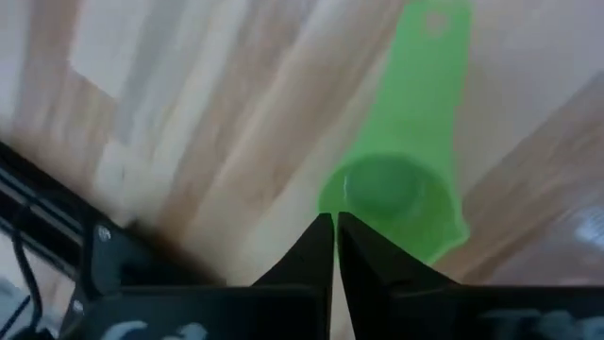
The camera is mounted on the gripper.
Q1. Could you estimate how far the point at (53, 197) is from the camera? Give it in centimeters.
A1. 25.5 cm

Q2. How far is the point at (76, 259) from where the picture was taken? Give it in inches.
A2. 10.4 in

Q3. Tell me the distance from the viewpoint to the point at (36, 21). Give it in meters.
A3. 0.208 m

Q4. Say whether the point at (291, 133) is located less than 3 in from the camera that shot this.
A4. no

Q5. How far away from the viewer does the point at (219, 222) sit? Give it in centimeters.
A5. 23.7 cm

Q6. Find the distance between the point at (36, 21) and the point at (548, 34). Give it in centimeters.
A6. 31.0 cm

